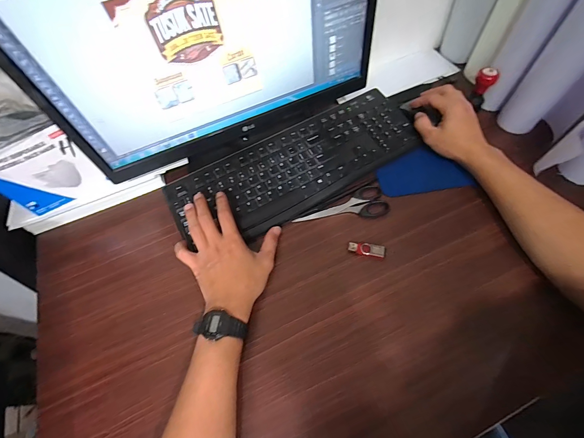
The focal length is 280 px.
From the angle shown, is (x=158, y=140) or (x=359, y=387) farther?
(x=158, y=140)

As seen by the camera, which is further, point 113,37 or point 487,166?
point 487,166

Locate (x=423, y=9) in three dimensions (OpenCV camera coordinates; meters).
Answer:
(0.264, -0.420, 0.568)

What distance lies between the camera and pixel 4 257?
1.506ft

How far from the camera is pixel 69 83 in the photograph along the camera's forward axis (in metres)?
0.312

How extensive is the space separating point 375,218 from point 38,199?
51.0 cm

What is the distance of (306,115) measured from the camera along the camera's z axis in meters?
0.545

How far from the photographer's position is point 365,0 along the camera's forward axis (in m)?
0.380

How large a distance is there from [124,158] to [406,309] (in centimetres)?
44.4

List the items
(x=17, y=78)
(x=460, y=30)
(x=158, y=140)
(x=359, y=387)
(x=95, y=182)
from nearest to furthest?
1. (x=17, y=78)
2. (x=359, y=387)
3. (x=158, y=140)
4. (x=95, y=182)
5. (x=460, y=30)

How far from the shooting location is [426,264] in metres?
0.406

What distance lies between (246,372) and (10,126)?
396mm

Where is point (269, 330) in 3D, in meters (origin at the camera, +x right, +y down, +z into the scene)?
(-0.030, 0.151, 0.382)

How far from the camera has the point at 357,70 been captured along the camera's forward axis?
0.461 metres

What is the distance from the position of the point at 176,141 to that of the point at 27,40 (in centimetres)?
17.7

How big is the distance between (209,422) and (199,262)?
0.614ft

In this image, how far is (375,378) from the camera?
14.26 inches

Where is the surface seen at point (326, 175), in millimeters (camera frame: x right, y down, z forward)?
(57, -72, 473)

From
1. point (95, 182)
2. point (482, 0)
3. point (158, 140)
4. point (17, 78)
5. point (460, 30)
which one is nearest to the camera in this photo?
point (17, 78)

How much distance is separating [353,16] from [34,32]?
0.365 metres

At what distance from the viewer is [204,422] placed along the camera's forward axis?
0.938 feet

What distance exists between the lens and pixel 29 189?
1.329 ft
